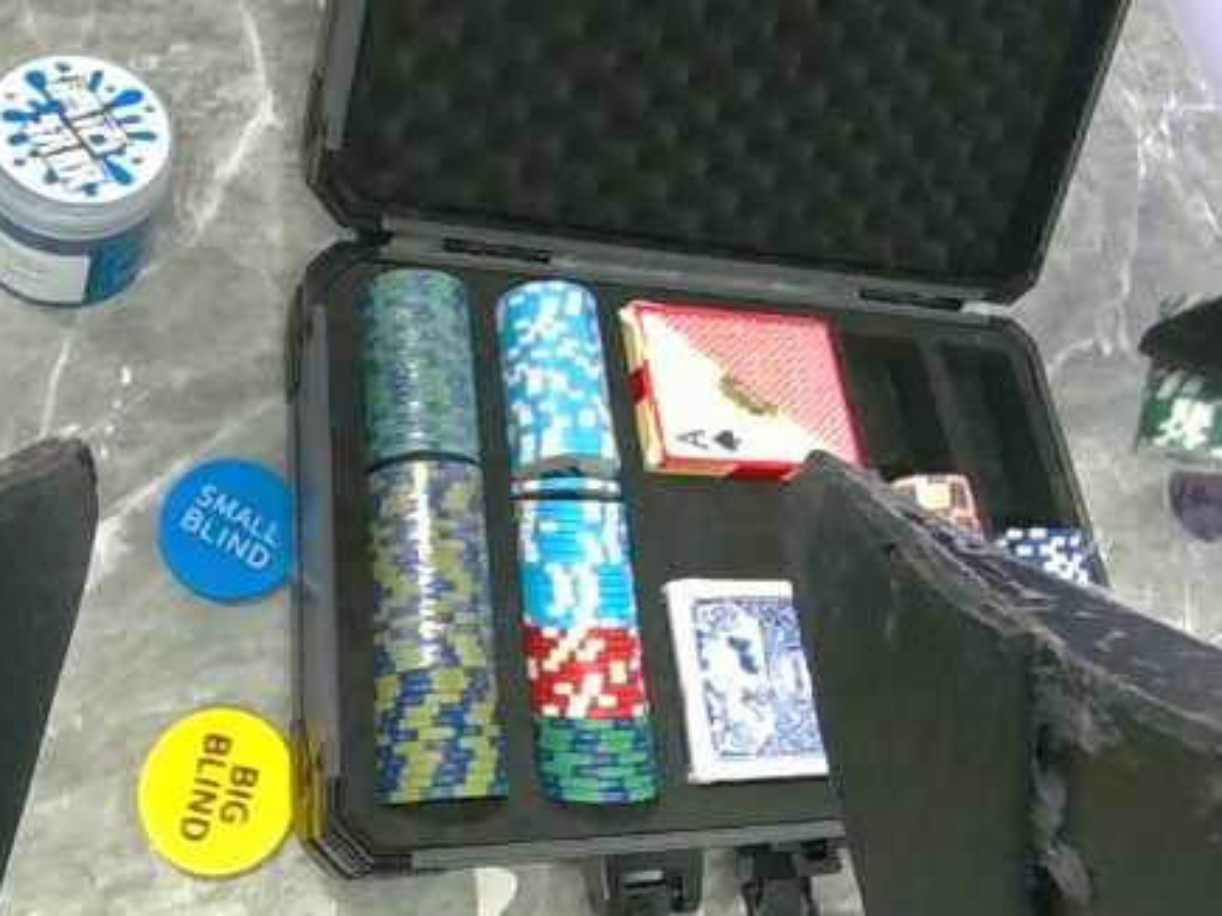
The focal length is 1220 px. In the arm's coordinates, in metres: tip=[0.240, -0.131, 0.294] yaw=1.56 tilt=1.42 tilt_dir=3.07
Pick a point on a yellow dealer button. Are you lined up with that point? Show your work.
Yellow dealer button: at (217, 790)
Where the gripper would land if it went straight down: (122, 792)
Offset right in the picture ≈ 0.029 m
Offset up in the picture ≈ 0.002 m
Picture right, in the arm's axes = (cos(yaw), sin(yaw)) = (cos(1.56), sin(1.56)) = (0.011, 1.000)
Picture up, in the arm's axes = (-sin(yaw), cos(yaw)) = (-1.000, 0.011)
Move = offset right × picture right + offset up × picture up = 0.029 × (0.011, 1.000) + 0.002 × (-1.000, 0.011) = (-0.002, 0.029) m
Goal = tip + move = (0.240, -0.131) + (-0.002, 0.029) = (0.238, -0.102) m
Length of the move = √((-0.002)² + 0.029²) = 0.029 m
Lined up (within 0.02 m)? 0.029 ≥ 0.02, so no
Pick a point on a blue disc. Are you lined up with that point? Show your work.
Blue disc: at (226, 532)
Where the gripper would land if it went straight down: (122, 792)
Offset right in the picture ≈ 0.022 m
Offset up in the picture ≈ 0.087 m
Picture right, in the arm's axes = (cos(yaw), sin(yaw)) = (cos(1.56), sin(1.56)) = (0.011, 1.000)
Picture up, in the arm's axes = (-sin(yaw), cos(yaw)) = (-1.000, 0.011)
Move = offset right × picture right + offset up × picture up = 0.022 × (0.011, 1.000) + 0.087 × (-1.000, 0.011) = (-0.087, 0.023) m
Goal = tip + move = (0.240, -0.131) + (-0.087, 0.023) = (0.153, -0.108) m
Length of the move = √((-0.087)² + 0.023²) = 0.090 m
Lined up (within 0.02 m)? 0.090 ≥ 0.02, so no
